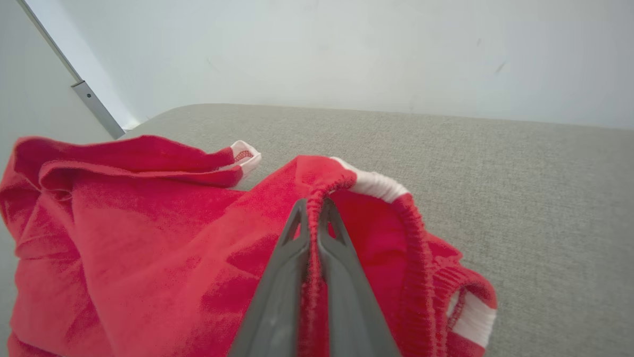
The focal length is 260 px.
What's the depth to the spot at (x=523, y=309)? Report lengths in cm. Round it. 11
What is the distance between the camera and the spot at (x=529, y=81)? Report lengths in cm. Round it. 35
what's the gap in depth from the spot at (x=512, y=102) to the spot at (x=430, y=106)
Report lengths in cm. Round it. 6
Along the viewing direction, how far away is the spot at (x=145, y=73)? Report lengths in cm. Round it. 78
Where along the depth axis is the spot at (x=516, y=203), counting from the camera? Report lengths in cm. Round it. 16
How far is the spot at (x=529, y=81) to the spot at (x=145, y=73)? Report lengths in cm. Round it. 92
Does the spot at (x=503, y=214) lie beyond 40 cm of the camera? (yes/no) no
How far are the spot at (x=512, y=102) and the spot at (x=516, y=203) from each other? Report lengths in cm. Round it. 30
